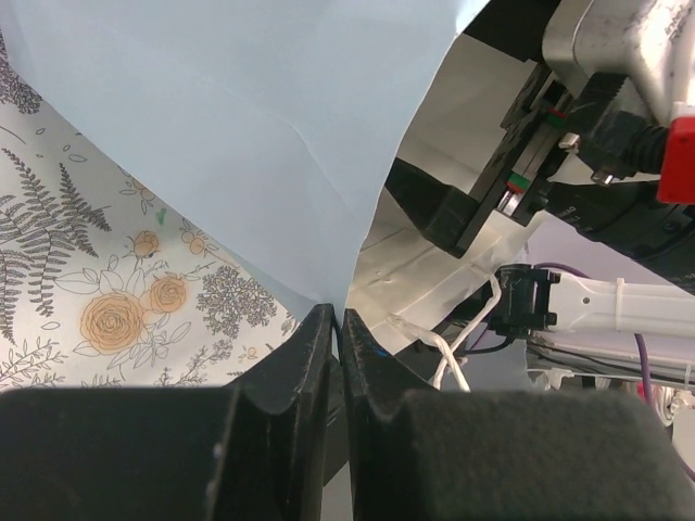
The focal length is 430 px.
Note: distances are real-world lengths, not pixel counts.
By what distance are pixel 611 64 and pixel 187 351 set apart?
0.309 meters

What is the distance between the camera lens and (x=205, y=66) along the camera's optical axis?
0.504ft

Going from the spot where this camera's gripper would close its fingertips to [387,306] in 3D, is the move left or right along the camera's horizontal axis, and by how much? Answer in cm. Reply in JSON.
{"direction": "right", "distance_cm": 2.4}

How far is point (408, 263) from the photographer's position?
215mm

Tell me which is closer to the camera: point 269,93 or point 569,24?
point 569,24

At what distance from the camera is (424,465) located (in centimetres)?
3.5

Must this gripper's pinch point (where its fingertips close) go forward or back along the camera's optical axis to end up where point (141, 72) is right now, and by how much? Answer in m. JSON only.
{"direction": "forward", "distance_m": 0.020}

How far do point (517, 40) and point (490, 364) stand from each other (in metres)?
0.591

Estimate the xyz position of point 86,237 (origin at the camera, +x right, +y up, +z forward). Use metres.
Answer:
(-0.162, 0.018, 0.272)

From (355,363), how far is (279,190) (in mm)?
79

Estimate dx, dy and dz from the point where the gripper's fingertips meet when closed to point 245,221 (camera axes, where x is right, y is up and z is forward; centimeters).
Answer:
(-3.4, 3.4, 1.2)

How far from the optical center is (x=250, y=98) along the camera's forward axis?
0.147 metres

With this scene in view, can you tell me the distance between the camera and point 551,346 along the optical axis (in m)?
0.794

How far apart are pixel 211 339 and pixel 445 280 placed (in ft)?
0.672

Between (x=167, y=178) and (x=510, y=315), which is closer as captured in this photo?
(x=167, y=178)

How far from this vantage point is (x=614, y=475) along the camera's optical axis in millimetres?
29

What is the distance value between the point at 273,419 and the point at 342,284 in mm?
98

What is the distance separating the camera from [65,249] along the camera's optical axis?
0.864 feet

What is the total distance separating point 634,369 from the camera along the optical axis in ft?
2.362

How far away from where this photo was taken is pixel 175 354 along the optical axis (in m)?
0.315

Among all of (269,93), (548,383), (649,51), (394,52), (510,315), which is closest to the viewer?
(649,51)

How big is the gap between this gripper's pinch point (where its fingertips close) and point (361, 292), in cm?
5.3

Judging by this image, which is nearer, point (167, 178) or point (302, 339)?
point (302, 339)

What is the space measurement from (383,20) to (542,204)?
0.087 m

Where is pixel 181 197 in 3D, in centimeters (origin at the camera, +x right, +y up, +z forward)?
(-6.4, 2.8, 17.3)

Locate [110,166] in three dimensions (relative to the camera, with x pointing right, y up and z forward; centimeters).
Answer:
(-15.3, 6.5, 28.2)

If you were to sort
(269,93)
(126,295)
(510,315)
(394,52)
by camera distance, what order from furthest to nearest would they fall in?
1. (510,315)
2. (126,295)
3. (269,93)
4. (394,52)
